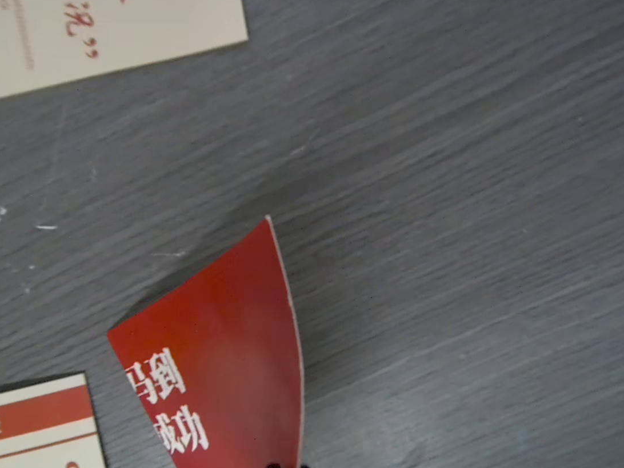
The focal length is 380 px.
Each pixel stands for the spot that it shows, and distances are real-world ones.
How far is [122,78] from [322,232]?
0.296ft

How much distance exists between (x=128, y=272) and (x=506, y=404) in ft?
0.48

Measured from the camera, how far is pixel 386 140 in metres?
0.14

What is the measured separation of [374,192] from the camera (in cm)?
14.2

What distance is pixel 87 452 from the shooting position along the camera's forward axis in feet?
0.46

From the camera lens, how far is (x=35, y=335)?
0.14 metres

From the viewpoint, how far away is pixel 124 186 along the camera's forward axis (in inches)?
5.57

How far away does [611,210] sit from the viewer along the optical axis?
0.14 m

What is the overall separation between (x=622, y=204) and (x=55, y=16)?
0.21 m

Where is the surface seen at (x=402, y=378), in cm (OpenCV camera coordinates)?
(3.3, 5.0, 14.0)

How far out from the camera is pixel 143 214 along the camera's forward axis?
141 millimetres

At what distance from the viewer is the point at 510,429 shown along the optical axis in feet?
0.46

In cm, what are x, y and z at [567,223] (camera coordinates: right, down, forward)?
(9.1, -0.3, 14.2)

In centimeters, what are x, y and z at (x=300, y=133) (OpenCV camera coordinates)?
(-0.5, -3.3, 14.2)

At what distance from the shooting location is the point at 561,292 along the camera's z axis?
14.1cm

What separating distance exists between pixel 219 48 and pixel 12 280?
0.369 ft

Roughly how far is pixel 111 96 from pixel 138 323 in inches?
3.09

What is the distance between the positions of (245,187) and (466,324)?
9.4 centimetres
